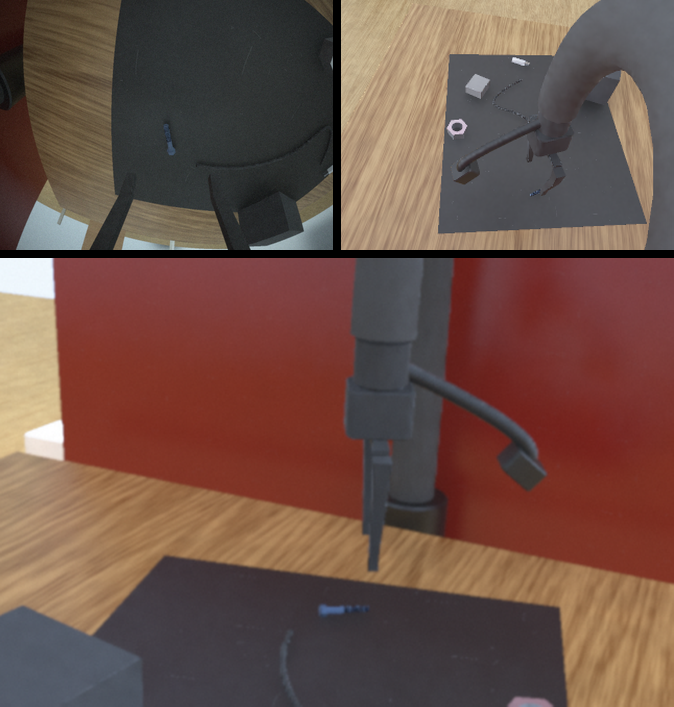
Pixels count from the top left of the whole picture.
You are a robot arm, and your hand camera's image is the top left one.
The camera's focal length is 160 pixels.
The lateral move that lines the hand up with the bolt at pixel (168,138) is 0.2 inches left.
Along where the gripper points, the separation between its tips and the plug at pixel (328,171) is 1.7 inches.
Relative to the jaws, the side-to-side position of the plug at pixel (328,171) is 13.5 inches right.
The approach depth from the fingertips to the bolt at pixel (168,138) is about 2.5 inches.
